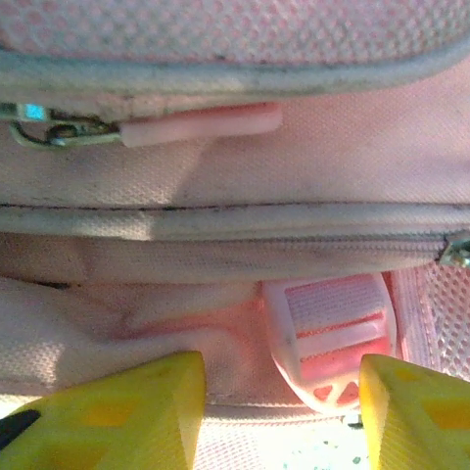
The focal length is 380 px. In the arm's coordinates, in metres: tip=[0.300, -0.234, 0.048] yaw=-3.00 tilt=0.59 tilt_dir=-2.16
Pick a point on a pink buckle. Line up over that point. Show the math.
Pink buckle: at (330, 338)
Going straight down, the gripper lands at: (280, 374)
Error right in the image ~ 0.006 m
Error up in the image ~ 0.012 m
Image right, in the arm's axes = (cos(yaw), sin(yaw)) = (cos(-3.00), sin(-3.00)) = (-0.990, -0.141)
Image up, in the arm's axes = (-sin(yaw), cos(yaw)) = (0.141, -0.990)
Move = error right * image right + error up * image up = 0.006 * (-0.990, -0.141) + 0.012 * (0.141, -0.990) = (-0.004, -0.013) m
Target = tip + move = (0.300, -0.234) + (-0.004, -0.013) = (0.296, -0.247) m
Length of the move = sqrt((-0.004)**2 + (-0.013)**2) = 0.014 m
Lined up already (within 0.02 m)? 0.014 < 0.02, so yes
